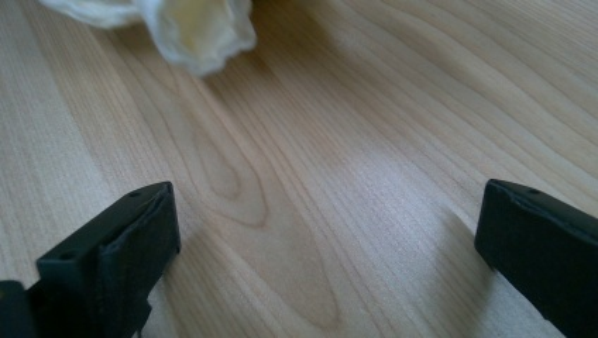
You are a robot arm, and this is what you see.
**Question:** Looking at this photo, is the surface at (117, 304) or the surface at (535, 155) farther from where the picture was taken?
**Answer:** the surface at (535, 155)

**Question:** Tell me: the surface at (265, 116) or the surface at (364, 30), which is nearer the camera?
**Answer:** the surface at (265, 116)

**Question:** In the actual world, the surface at (246, 318) is how far from the surface at (265, 116)? Roughly is fine.
**Answer:** about 7 centimeters

**Question:** distance the surface at (216, 179) and the surface at (364, 30)
Roughly is fine.
**Answer:** about 10 centimeters

**Question:** Estimate the distance from the camera to the surface at (162, 142). Roughly is fine.
**Answer:** about 11 centimeters

**Question:** So how far away from us is the surface at (216, 179) in this picture? Roughly is fine.
**Answer:** about 11 centimeters

**Question:** Distance of the surface at (117, 304) relative to the surface at (535, 155)? Roughly is fine.
**Answer:** about 13 centimeters

